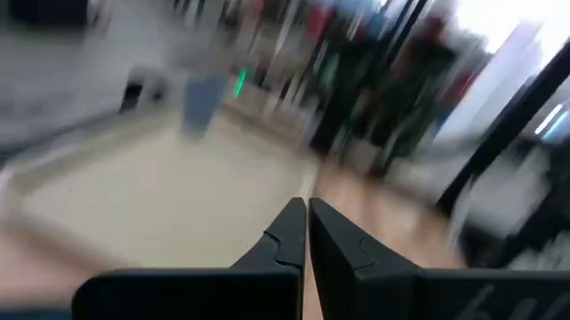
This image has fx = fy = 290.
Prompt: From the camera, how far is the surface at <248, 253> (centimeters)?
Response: 6.6 centimeters

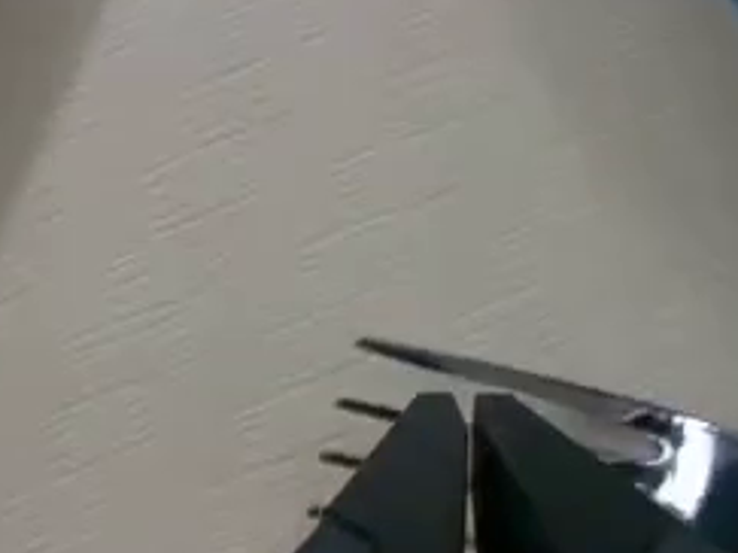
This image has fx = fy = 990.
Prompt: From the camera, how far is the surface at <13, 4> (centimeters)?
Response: 12.4 centimeters

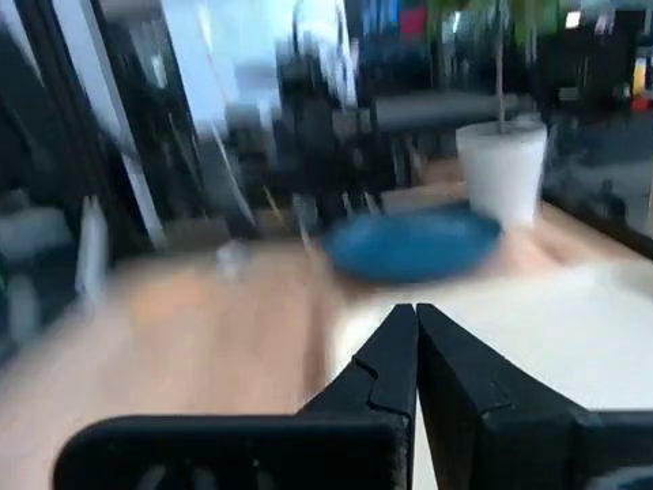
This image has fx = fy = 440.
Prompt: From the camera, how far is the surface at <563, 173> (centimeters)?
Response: 340.1 centimeters

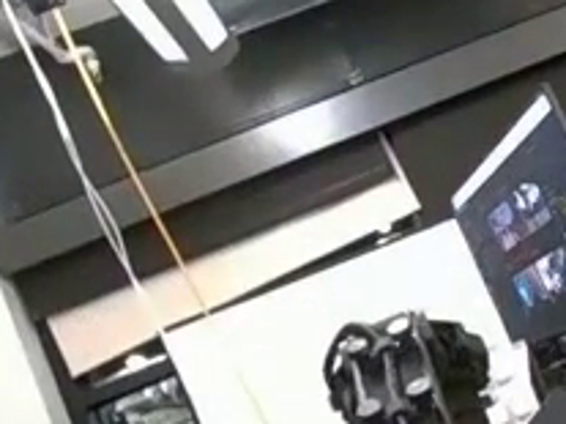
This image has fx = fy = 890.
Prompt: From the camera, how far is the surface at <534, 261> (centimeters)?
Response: 135.0 centimeters

